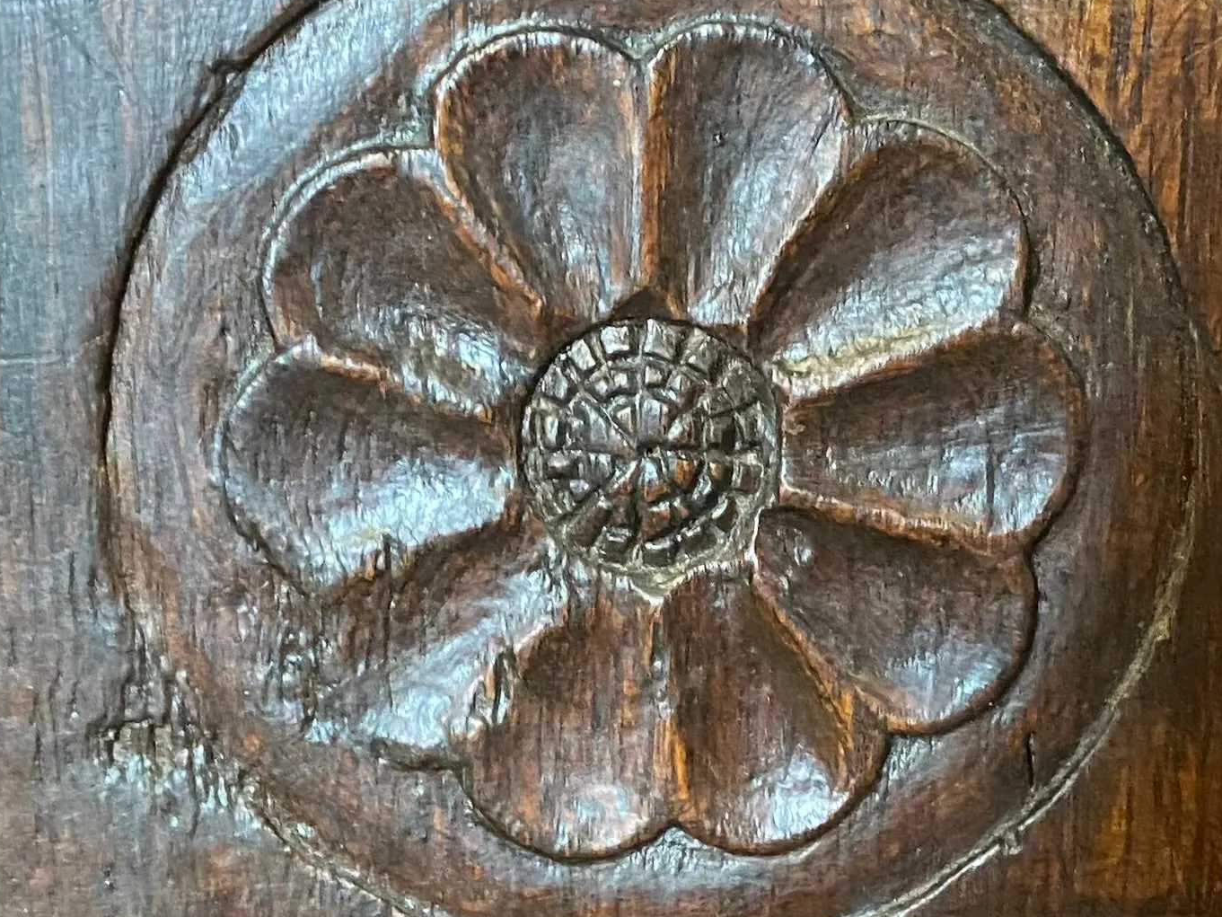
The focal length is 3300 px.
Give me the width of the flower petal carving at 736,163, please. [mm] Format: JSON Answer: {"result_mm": 23}
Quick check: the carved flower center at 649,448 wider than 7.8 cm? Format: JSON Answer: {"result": false}
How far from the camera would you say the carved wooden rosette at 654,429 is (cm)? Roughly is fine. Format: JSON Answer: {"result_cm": 41}
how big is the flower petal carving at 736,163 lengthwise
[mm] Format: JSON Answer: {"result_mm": 37}
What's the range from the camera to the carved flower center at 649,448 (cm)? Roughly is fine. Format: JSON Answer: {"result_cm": 41}
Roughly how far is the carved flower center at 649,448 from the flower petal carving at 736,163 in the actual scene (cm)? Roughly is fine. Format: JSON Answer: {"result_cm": 4}
